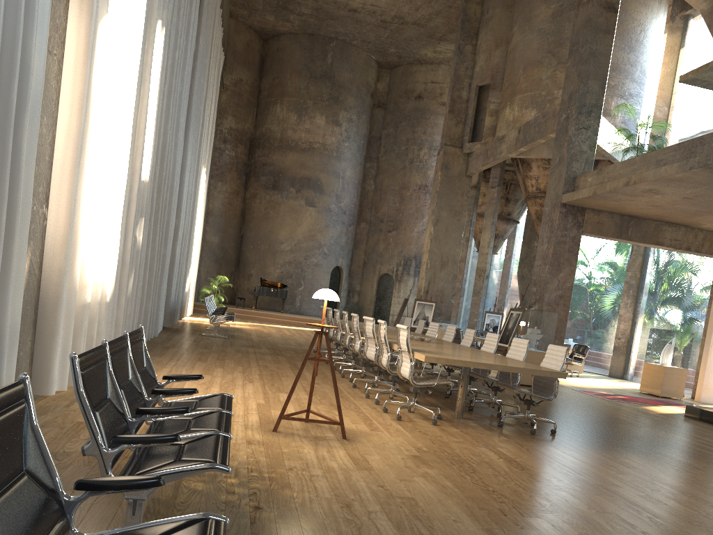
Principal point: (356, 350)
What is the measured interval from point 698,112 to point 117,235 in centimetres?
2367

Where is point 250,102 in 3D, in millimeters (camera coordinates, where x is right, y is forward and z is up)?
(-4425, 25500, 10311)

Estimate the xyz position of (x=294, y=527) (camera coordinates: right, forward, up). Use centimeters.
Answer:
(-32, 319, -92)

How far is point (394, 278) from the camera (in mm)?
26563

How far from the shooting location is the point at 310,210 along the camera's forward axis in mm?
25175

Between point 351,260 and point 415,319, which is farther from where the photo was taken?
point 351,260

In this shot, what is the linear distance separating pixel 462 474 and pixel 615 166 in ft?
29.9

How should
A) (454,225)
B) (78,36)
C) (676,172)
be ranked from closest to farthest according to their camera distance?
(78,36), (676,172), (454,225)

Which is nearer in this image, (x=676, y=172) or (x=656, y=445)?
(x=656, y=445)

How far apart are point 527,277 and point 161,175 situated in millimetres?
14003

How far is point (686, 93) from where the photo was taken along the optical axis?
77.5 feet

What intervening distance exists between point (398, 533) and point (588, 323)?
127 ft

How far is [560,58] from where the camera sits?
52.3 feet

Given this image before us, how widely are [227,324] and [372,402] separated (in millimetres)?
11732

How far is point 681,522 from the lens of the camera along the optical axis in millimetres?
4263

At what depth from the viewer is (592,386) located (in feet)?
46.7

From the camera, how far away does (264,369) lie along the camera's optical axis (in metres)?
9.29

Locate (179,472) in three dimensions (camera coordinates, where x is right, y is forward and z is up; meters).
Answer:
(-0.76, 2.63, -0.53)

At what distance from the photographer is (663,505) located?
464cm

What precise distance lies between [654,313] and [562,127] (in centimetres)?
2679

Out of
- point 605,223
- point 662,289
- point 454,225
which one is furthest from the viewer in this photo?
point 662,289

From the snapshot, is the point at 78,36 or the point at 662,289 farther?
the point at 662,289

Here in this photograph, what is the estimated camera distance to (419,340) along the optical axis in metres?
9.25
